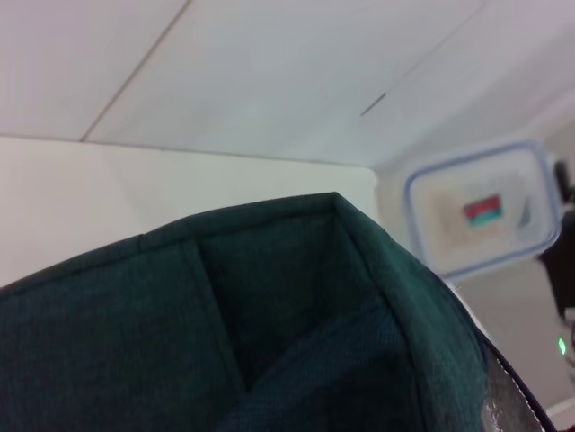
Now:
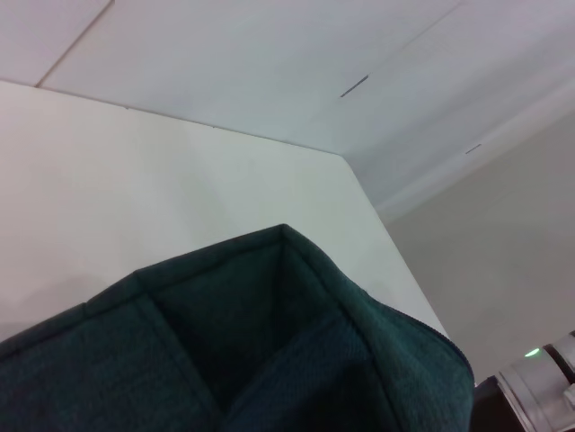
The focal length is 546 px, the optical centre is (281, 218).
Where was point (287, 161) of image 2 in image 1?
[315, 180]
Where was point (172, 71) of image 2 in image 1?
[200, 113]
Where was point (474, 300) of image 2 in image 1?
[519, 297]
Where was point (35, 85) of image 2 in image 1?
[79, 139]
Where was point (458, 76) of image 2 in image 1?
[476, 82]
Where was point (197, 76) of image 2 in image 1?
[222, 114]
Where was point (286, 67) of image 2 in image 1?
[304, 96]
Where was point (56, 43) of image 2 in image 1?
[95, 103]
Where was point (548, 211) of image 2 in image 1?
out of view
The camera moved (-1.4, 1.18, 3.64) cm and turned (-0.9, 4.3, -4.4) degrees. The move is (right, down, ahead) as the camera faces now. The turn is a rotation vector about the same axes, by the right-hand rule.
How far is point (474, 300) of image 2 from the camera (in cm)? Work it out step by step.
In image 1: (519, 297)
Lens distortion: small
Corrected for the turn = (519, 297) rotated by (0.9, -4.3, 4.4) degrees = (465, 302)
Parallax in x = 465 − 474 = -9 px, too small to triangulate
Estimated depth ≈ 141.7 cm
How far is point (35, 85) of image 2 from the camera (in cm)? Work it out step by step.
In image 1: (79, 139)
Lens distortion: small
Corrected for the turn = (79, 139) rotated by (0.9, -4.3, 4.4) degrees = (38, 110)
Parallax in y = 110 − 85 = 25 px
Pixels from centre = 110 − 218 = -108 px
Depth = (focal length × move down − pixels from centre × move ahead) ÷ parallax = (546 × 1.18 − (-108) × 3.64) ÷ 25 = (644.28 − (-393.12)) ÷ 25 = 1037.4 ÷ 25 = 41.5 cm
